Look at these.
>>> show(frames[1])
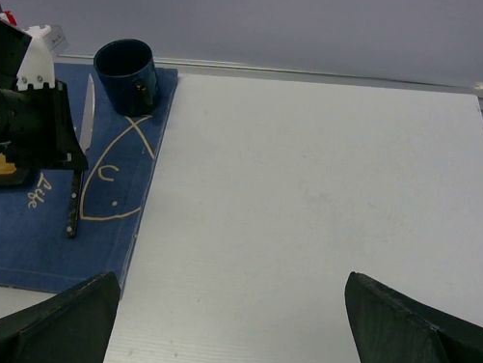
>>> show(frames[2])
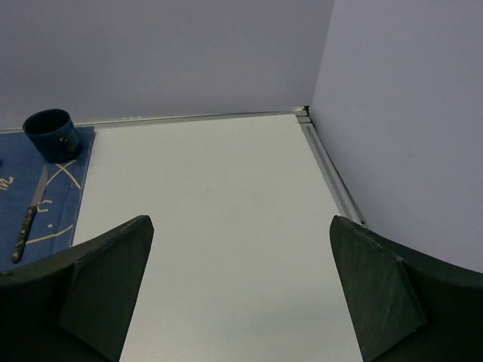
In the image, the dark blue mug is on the left.
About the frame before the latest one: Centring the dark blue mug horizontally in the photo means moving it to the right.
